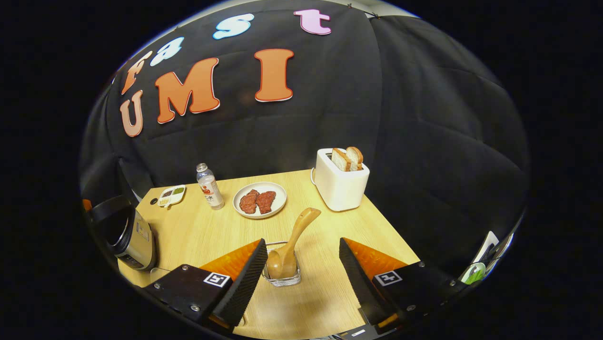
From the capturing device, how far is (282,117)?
24.98 inches

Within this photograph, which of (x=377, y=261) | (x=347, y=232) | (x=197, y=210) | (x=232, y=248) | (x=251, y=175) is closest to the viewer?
(x=377, y=261)

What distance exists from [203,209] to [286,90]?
64.0 centimetres

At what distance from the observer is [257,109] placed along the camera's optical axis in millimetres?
590

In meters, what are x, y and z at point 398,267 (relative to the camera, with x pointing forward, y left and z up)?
(0.070, -0.068, -0.077)

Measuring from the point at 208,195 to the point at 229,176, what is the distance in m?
0.284

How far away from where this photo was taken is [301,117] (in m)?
0.653

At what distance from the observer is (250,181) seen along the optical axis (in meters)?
0.668

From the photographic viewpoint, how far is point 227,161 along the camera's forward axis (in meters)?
0.678

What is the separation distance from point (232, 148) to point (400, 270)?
2.384ft

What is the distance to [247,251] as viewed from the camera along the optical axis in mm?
110

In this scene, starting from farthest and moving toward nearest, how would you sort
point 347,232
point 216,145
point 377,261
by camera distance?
point 216,145 > point 347,232 > point 377,261

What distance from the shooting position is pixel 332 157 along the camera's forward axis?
0.502m

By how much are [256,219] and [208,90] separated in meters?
0.618

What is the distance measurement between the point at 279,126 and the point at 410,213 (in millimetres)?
801

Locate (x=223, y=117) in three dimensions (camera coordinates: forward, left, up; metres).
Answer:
(0.570, 0.336, 0.260)

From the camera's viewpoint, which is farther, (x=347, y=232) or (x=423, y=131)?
(x=423, y=131)

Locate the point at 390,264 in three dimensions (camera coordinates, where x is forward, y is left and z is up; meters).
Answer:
(0.077, -0.065, -0.077)

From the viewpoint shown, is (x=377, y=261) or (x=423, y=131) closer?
(x=377, y=261)

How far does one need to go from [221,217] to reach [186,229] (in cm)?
14.9

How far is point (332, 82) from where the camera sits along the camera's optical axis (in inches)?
23.09

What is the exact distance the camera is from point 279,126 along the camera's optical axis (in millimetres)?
653

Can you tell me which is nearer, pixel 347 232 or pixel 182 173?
pixel 347 232
